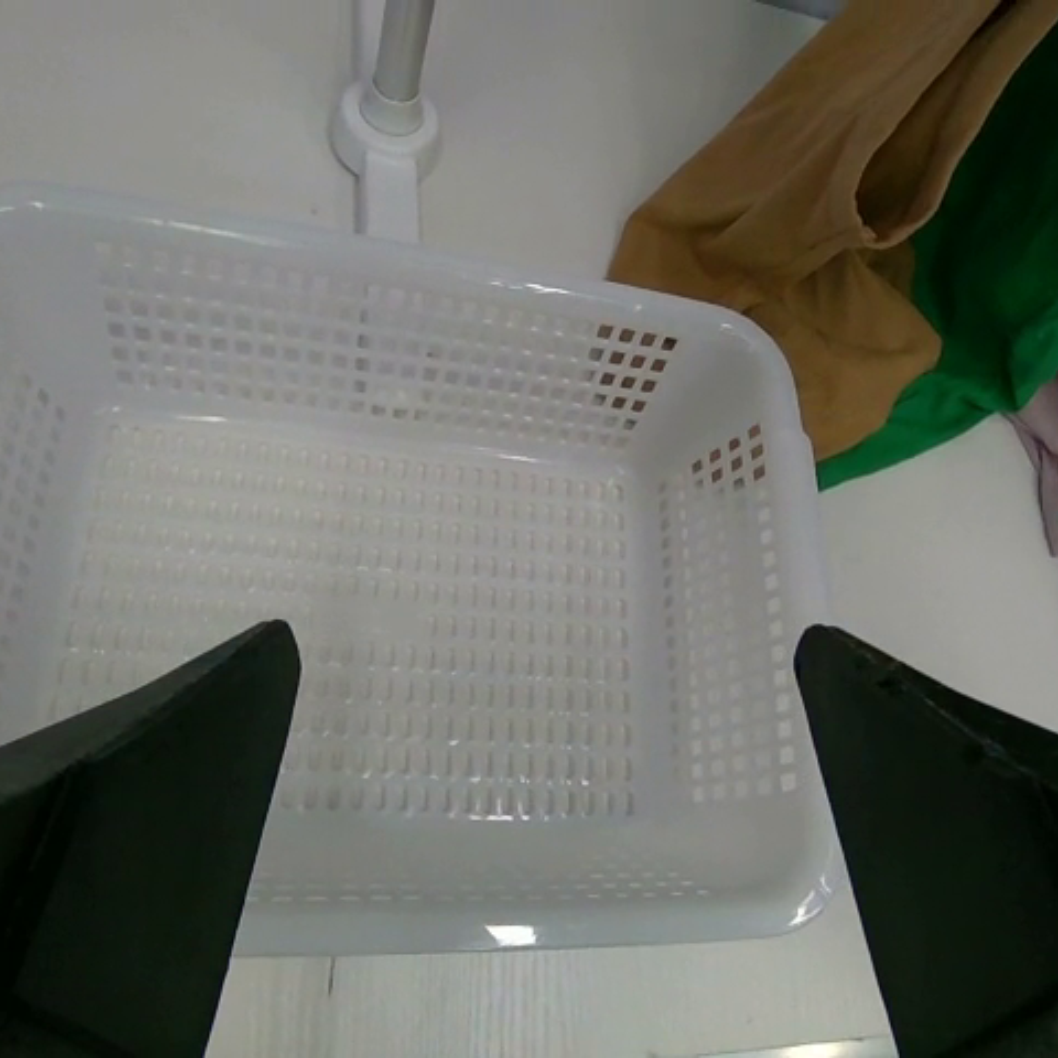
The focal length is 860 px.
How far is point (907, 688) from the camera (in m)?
0.11
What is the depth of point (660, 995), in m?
0.38
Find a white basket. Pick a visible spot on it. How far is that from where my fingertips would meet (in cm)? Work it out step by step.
Where the fingertips would meet: pixel (554, 648), depth ≈ 14.9 cm
White basket: pixel (157, 428), depth ≈ 40.5 cm
Ahead = object depth - fingertip depth = 40.5 - 14.9 = 25.6 cm
Right of the fingertips ≈ -19.1 cm
Down from the fingertips ≈ -7.1 cm
Straight-line distance = sqrt(ahead^2 + right^2 + down^2) = sqrt(25.6^2 + (-19.1)^2 + (-7.1)^2) = 32.7 cm
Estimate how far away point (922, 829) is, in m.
0.10
